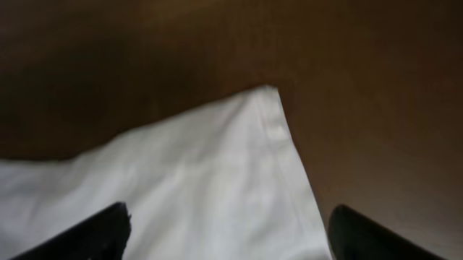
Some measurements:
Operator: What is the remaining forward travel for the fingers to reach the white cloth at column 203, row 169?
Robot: 12 centimeters.
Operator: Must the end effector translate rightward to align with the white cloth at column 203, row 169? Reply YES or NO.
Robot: NO.
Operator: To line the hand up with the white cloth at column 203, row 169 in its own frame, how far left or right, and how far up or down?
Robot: 3 centimeters left and 6 centimeters down.
